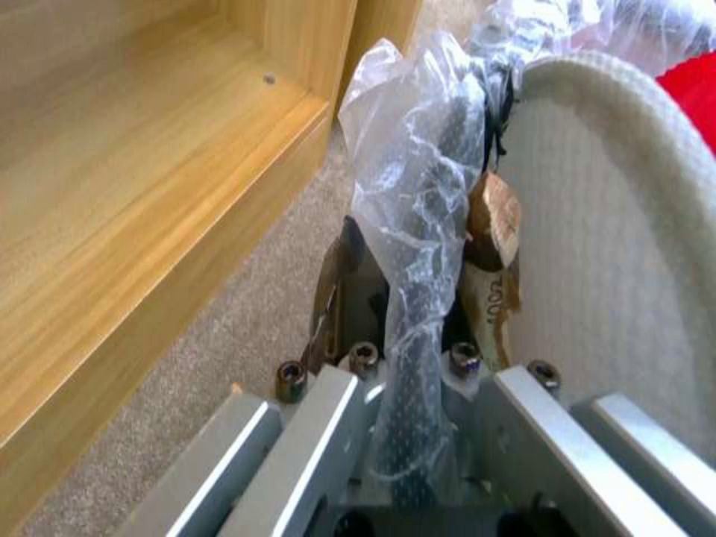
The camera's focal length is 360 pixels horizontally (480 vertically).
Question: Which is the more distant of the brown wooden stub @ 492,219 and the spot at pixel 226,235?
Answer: The spot at pixel 226,235

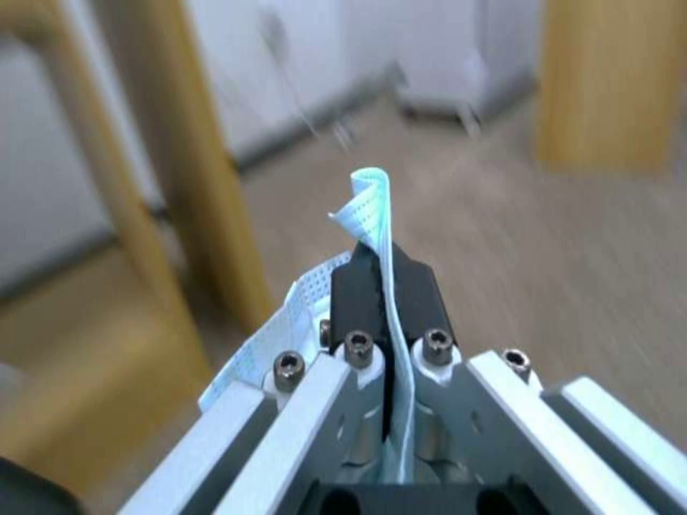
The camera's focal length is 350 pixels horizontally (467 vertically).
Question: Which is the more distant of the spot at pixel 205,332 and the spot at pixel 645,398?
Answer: The spot at pixel 205,332

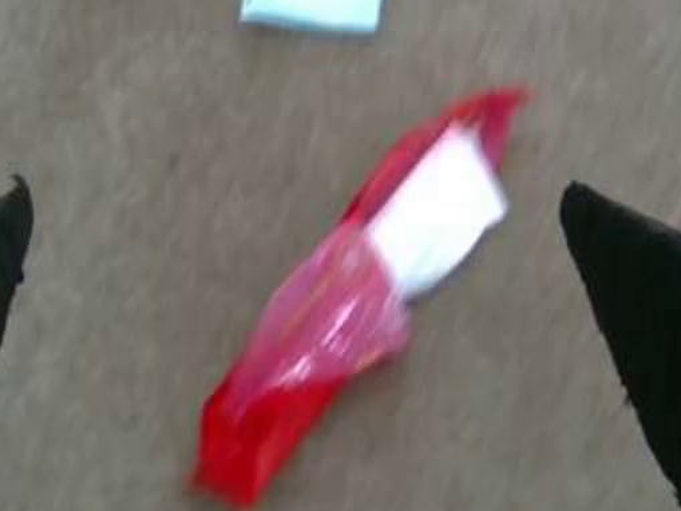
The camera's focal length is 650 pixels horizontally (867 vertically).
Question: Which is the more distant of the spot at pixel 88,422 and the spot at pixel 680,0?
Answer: The spot at pixel 680,0

